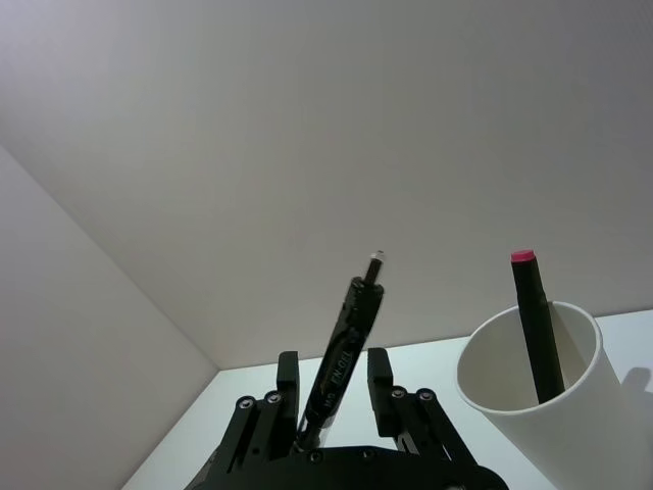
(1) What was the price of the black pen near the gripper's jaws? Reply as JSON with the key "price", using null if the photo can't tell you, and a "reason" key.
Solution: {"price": null, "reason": "The photo does not show what the pen cost."}
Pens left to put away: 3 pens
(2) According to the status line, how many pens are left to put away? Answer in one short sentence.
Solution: There are 3 pens left to put away.
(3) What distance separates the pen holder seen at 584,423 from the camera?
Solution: Roughly 20.5cm
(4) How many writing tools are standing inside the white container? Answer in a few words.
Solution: Just one
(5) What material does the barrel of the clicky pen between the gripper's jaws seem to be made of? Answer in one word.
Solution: Plastic
